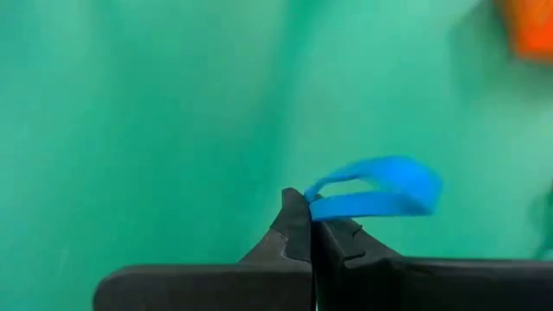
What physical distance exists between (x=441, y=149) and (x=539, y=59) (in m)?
0.202

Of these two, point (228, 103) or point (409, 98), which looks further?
point (409, 98)

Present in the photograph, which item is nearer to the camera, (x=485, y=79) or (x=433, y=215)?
(x=433, y=215)

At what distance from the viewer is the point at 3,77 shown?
0.628 ft

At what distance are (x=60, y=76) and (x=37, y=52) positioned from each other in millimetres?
29

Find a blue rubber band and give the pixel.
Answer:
(380, 195)

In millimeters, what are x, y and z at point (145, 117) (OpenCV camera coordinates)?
(-95, -28, 197)

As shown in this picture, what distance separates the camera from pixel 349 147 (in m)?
0.216

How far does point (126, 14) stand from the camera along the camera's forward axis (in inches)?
9.23

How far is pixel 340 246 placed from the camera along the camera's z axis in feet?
0.216

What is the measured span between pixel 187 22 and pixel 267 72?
0.085 meters

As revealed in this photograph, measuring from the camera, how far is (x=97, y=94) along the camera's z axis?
198 millimetres

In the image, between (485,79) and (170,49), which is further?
(485,79)

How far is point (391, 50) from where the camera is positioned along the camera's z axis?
0.273 meters

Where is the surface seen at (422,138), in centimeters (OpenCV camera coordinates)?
(11.7, -1.5, 23.2)

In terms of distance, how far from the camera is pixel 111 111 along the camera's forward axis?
19.5 cm

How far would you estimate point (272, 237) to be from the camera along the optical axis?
0.230ft
